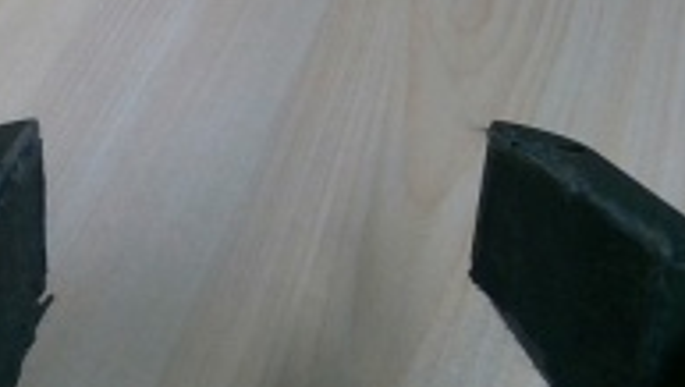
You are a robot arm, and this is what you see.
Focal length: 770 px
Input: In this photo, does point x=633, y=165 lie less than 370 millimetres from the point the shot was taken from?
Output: yep
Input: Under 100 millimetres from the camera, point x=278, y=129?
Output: nope
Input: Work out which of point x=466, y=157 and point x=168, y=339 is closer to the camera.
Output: point x=168, y=339
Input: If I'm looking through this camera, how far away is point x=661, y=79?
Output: 194 millimetres
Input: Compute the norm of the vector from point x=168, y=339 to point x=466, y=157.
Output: 76 millimetres
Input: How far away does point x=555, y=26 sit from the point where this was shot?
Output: 200 millimetres
